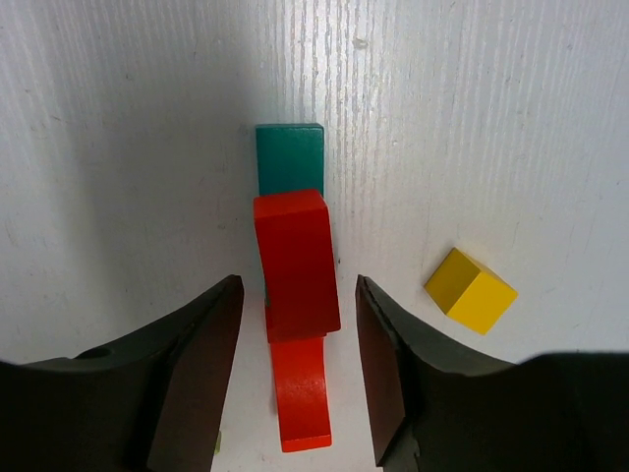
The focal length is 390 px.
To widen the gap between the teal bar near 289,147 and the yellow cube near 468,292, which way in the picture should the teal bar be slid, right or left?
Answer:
Left
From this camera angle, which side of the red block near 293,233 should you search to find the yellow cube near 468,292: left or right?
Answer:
Right
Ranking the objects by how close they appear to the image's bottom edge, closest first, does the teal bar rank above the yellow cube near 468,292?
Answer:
No
